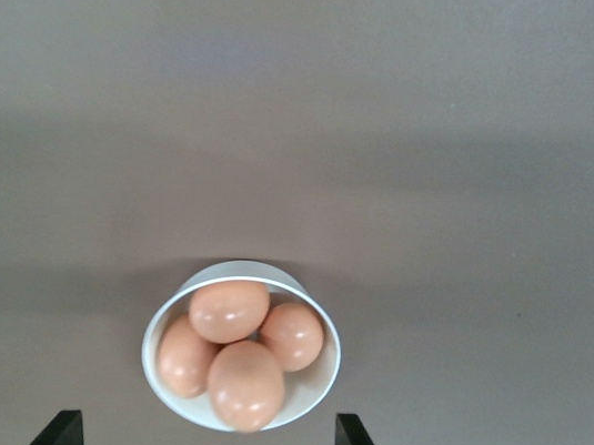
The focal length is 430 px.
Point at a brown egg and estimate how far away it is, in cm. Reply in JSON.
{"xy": [247, 388], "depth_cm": 23.8}
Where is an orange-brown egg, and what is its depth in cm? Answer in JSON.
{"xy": [291, 330], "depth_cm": 25.8}
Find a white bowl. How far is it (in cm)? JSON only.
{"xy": [309, 385], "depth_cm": 27.9}
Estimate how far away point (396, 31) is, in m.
0.222
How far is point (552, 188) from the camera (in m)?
0.257
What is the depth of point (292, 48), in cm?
22.6
